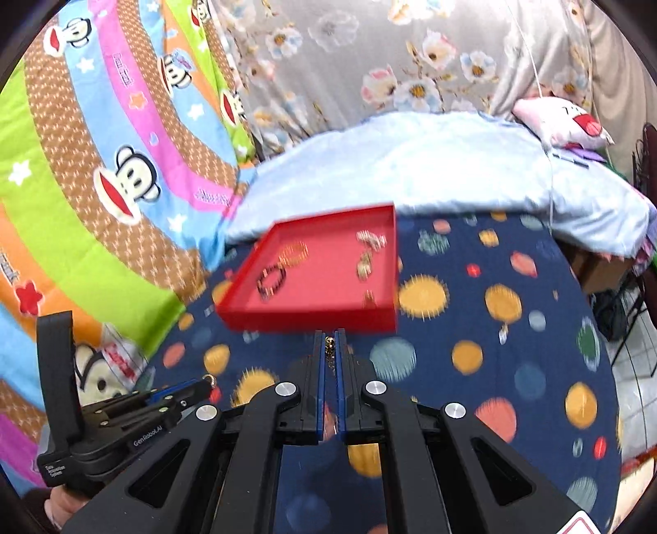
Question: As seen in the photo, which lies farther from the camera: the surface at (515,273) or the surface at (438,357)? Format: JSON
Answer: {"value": "surface at (515,273)"}

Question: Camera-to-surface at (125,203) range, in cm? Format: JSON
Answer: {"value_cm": 44.5}

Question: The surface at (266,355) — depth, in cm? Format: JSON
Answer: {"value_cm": 31.0}

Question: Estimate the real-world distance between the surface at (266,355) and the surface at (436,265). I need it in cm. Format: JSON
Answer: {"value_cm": 26.5}

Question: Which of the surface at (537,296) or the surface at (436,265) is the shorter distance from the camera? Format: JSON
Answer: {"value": "surface at (537,296)"}

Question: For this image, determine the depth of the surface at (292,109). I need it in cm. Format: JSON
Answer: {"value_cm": 102.5}

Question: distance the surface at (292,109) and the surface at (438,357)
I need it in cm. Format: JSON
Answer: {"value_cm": 121.9}

